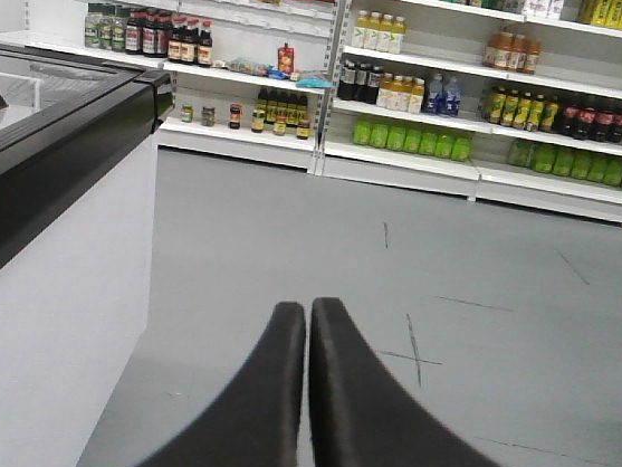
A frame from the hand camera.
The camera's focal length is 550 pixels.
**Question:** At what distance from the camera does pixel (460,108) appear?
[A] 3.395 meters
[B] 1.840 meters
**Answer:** [A] 3.395 meters

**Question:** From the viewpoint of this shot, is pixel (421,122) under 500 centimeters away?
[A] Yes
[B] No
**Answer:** [A] Yes

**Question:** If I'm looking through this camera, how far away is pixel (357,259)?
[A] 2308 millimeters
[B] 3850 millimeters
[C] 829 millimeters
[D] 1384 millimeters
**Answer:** [A] 2308 millimeters

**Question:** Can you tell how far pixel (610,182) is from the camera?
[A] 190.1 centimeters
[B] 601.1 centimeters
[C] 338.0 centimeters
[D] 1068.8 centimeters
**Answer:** [C] 338.0 centimeters

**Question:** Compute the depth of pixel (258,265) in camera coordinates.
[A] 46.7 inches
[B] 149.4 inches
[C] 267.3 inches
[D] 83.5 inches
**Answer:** [D] 83.5 inches

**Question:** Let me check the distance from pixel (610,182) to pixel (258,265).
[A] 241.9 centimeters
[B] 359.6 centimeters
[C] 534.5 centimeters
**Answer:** [A] 241.9 centimeters

